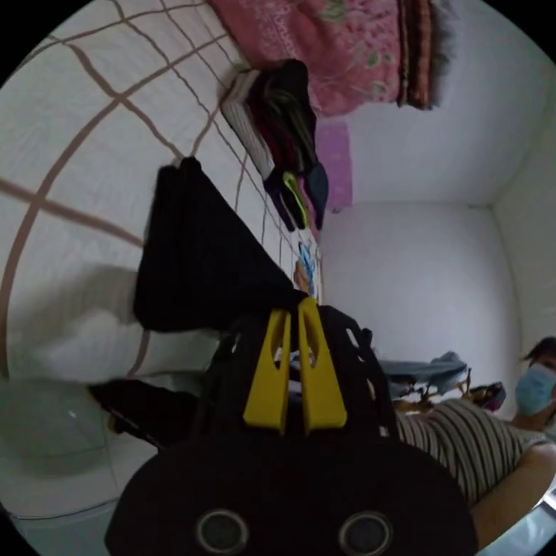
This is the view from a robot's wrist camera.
The surface at [136, 278] appears at a camera distance of 19.1 centimetres.
Of the surface at [142, 252] and the surface at [173, 176], the more distant from the viewpoint is the surface at [173, 176].
The surface at [132, 308] appears at a camera distance of 18.1 centimetres.
Measured from the camera, the surface at [170, 213] is 23.9 centimetres away.
The camera sees the surface at [160, 197] at a depth of 23.4 centimetres.
The surface at [170, 213] and the surface at [142, 252] sit about 6.7 centimetres from each other.
The real-world distance between the surface at [132, 308] and the surface at [173, 176] is approximately 19.0 centimetres.
